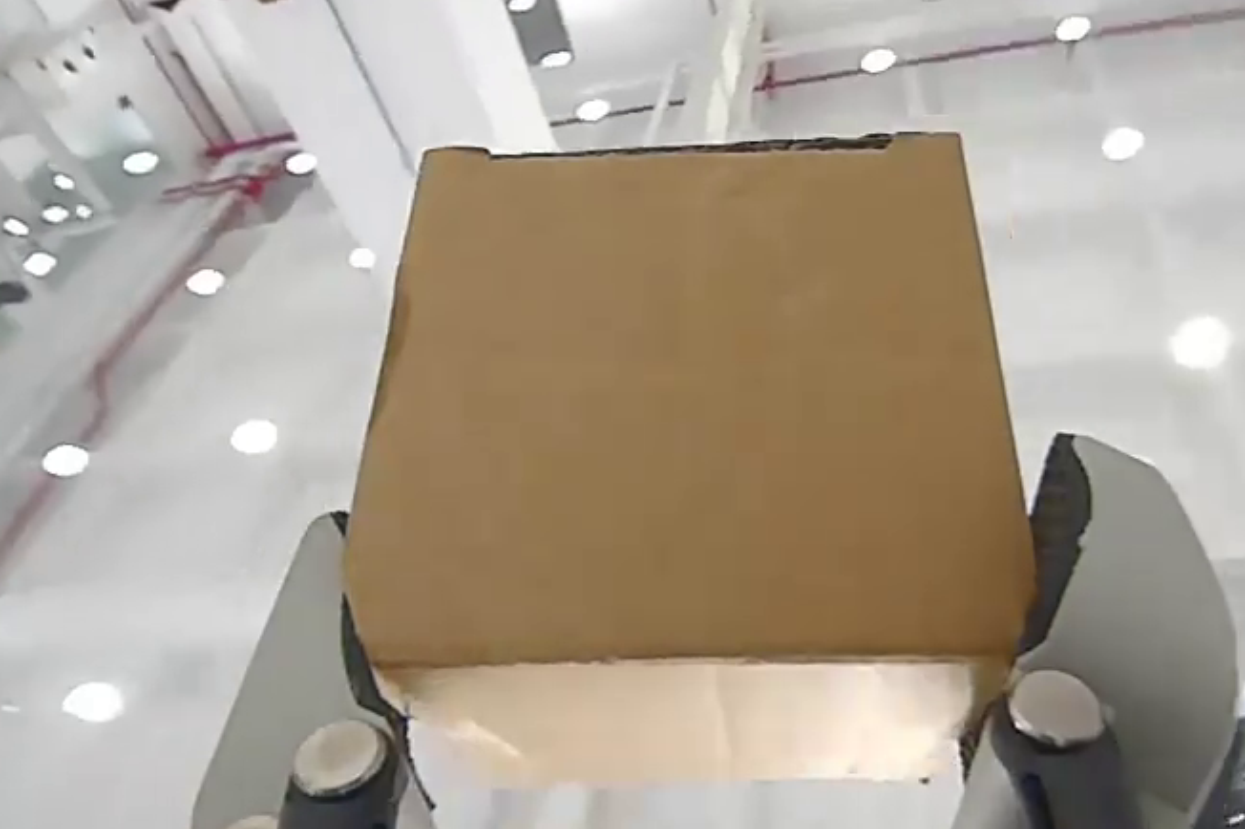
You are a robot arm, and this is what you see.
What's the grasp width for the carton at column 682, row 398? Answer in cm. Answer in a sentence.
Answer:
A gripper closing on the carton at column 682, row 398 needs an opening of about 7.6 centimetres.
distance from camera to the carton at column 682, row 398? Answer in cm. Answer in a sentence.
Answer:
Judging by eye, the carton at column 682, row 398 is 11.1 centimetres from the camera.
